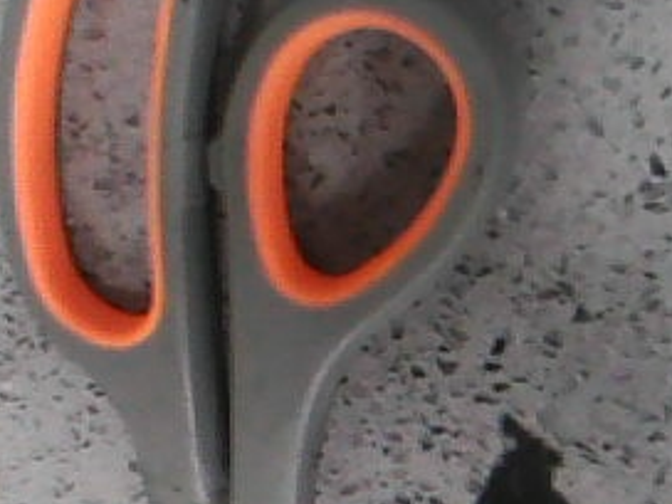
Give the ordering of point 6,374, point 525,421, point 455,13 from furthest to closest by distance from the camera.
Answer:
point 6,374, point 525,421, point 455,13

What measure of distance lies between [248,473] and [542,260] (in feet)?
0.18

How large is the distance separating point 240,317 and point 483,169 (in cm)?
4.2

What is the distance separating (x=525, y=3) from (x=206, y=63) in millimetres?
44

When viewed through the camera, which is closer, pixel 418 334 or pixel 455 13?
pixel 455 13

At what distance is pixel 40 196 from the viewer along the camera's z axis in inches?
7.27

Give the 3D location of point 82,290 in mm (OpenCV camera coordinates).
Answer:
(-40, 6, 188)

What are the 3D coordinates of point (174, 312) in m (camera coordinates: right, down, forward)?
(-0.024, 0.009, 0.180)

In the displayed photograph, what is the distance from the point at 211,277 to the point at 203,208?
11 millimetres

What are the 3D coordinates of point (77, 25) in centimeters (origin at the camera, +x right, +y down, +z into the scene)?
(-4.0, -3.5, 18.4)

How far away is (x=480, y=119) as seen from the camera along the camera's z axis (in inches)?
6.20

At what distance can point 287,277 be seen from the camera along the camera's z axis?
0.569 ft

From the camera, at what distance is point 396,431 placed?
18.4 centimetres

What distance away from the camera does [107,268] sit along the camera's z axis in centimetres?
19.3

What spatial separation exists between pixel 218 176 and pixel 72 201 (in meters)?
0.03

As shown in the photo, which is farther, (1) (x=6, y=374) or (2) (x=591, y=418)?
(1) (x=6, y=374)

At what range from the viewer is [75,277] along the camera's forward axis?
7.44 inches

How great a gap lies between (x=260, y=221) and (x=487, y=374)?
0.04m

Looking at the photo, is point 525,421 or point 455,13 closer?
point 455,13

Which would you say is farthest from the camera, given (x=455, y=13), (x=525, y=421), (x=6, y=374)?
(x=6, y=374)

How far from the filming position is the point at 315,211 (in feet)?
0.59

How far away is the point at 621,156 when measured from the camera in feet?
0.54

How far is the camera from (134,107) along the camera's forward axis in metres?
0.18
